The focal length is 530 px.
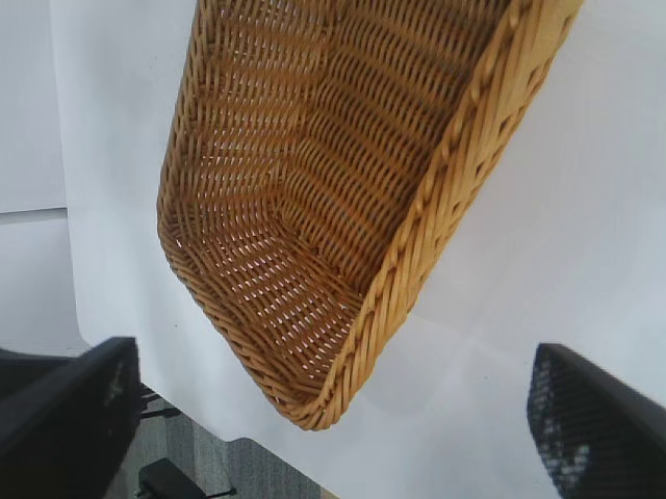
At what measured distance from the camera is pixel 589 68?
233 millimetres

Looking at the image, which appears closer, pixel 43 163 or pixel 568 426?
pixel 568 426

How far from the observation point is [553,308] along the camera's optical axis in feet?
0.83

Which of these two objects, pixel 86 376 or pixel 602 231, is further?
pixel 602 231

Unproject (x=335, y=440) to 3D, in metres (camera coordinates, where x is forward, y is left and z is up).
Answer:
(0.374, 0.001, -0.142)

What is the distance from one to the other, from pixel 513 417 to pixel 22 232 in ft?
2.26

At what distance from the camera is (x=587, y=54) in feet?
0.77

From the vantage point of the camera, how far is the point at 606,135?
0.23m

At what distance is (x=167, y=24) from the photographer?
0.47 meters

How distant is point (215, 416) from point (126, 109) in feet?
1.03

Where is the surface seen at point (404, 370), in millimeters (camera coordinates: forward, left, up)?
(321, -41, -80)

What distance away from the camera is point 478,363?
0.936 feet

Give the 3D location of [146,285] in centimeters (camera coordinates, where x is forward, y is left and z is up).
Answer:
(55.9, 19.8, -5.0)

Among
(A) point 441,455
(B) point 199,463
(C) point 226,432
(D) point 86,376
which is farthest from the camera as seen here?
(B) point 199,463

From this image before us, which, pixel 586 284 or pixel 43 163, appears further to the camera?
pixel 43 163

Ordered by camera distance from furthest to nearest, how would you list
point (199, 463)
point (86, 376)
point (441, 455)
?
point (199, 463)
point (441, 455)
point (86, 376)

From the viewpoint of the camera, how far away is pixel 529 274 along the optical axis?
260 mm

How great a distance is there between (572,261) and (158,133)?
392mm

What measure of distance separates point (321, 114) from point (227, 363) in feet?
0.80

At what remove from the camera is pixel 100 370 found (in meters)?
0.10

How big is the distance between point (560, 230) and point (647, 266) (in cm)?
3.8

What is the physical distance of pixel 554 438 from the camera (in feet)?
0.36

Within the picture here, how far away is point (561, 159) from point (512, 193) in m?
0.03
